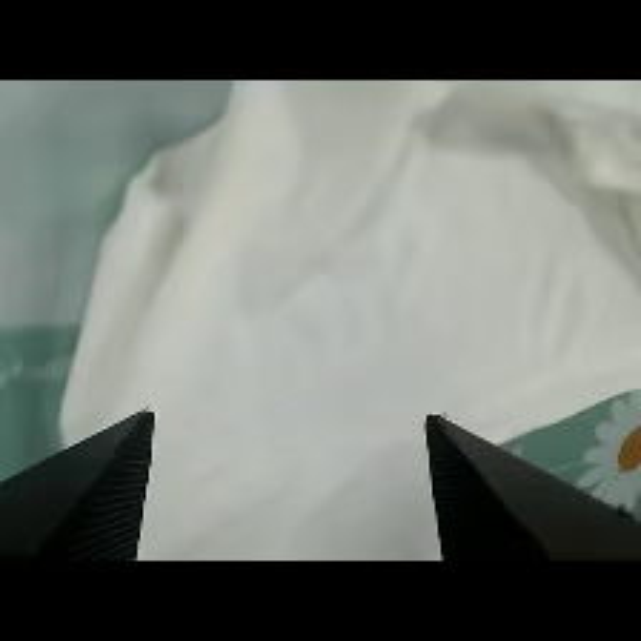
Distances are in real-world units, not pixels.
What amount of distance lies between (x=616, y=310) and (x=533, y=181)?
126 mm

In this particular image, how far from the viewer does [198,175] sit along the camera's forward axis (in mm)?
269

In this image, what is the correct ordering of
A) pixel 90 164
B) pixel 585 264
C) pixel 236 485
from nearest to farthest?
pixel 90 164 < pixel 236 485 < pixel 585 264

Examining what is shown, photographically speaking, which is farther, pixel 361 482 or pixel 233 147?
pixel 361 482

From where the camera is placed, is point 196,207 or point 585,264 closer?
point 196,207

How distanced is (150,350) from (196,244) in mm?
47

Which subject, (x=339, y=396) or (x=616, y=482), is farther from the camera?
(x=616, y=482)

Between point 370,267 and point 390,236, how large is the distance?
0.70 inches

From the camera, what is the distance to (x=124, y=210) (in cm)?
25.8

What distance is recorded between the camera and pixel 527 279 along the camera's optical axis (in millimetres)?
387

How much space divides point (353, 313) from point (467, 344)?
8.3 centimetres

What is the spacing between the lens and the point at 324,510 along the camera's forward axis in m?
0.355

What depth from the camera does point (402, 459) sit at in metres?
0.374

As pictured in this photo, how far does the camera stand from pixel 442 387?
375 mm

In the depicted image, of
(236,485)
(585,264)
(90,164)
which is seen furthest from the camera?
(585,264)

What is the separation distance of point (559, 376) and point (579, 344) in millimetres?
24

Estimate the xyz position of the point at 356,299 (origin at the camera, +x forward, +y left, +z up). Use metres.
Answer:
(0.328, -0.027, 0.016)

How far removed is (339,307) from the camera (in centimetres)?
32.4

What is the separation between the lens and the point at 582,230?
15.71 inches

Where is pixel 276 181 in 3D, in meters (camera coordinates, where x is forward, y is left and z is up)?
(0.287, 0.009, 0.063)

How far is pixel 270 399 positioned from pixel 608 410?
0.269 meters

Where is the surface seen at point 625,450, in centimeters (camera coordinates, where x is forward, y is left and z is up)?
(49.3, -23.4, -8.6)

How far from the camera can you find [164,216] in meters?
0.267
